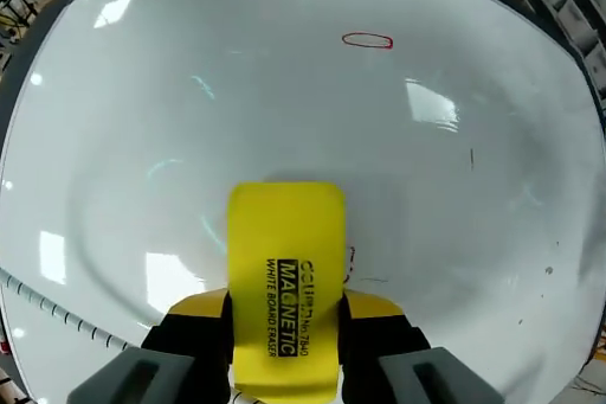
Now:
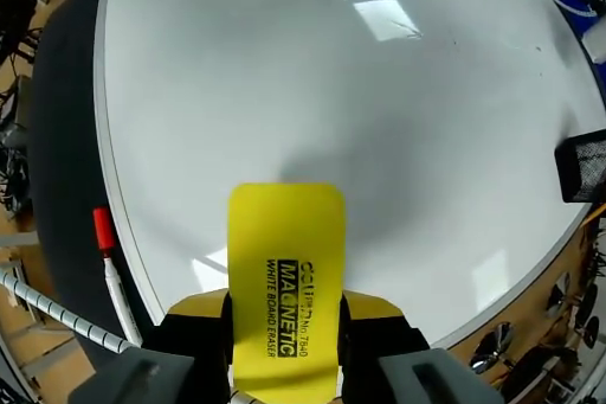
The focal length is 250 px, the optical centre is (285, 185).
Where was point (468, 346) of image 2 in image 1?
out of view
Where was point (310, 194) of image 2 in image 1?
moved
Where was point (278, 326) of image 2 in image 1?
moved
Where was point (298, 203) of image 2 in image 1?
moved
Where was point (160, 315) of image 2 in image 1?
[9, 333]
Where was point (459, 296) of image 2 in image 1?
out of view
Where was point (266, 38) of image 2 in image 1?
[77, 178]
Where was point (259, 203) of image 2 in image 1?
moved
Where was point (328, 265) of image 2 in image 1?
moved
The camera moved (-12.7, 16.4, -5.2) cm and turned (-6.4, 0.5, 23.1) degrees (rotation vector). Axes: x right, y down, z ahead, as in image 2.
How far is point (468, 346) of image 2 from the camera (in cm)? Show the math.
In image 1: out of view, so can't triangulate
Estimated depth ≈ 16.6 cm
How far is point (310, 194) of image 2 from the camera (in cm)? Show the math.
In image 1: it moved, so can't triangulate
Estimated depth ≈ 9.9 cm
